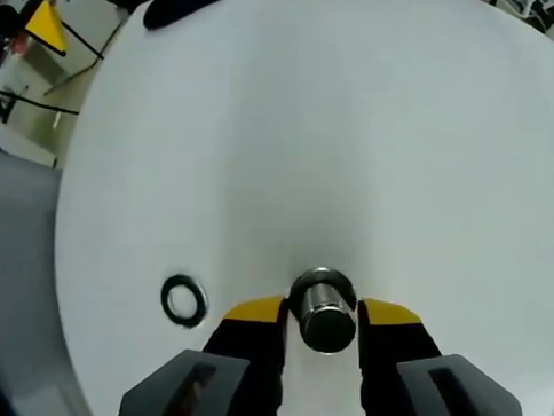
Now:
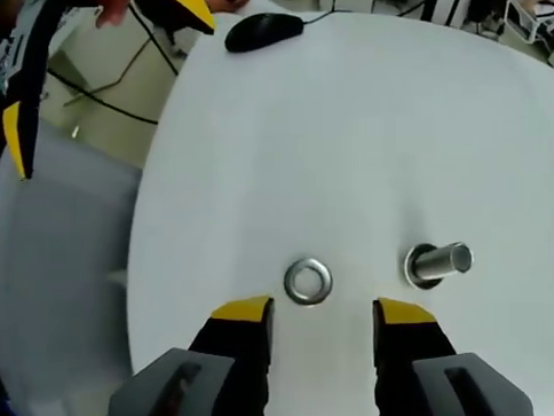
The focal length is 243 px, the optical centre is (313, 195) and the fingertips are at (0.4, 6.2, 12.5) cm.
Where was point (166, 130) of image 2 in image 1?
[87, 123]
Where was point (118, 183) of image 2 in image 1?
[44, 187]
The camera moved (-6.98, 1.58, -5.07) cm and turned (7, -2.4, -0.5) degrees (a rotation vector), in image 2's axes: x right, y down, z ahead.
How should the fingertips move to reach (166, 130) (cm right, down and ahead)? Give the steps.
In image 1: (87, 123)
Lens distortion: too large to triangulate
Depth by eye ≈ 22.9 cm
Right of the camera ≈ -16.4 cm
Down from the camera ≈ -7.3 cm
Offset = (right, down, depth) − fingertips = (-16.4, -7.3, 22.9) − (0.4, 6.2, 12.5) = (-16.8, -13.5, 10.4) cm
Would the fingertips close on that exact spot? no
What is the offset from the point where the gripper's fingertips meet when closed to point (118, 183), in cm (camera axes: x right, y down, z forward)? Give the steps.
In image 1: (44, 187)
Lens distortion: too large to triangulate
Depth by eye ≈ 19.3 cm
Right of the camera ≈ -20.3 cm
Down from the camera ≈ -1.2 cm
Offset = (right, down, depth) − fingertips = (-20.3, -1.2, 19.3) − (0.4, 6.2, 12.5) = (-20.7, -7.4, 6.8) cm
Would the fingertips close on that exact spot? no
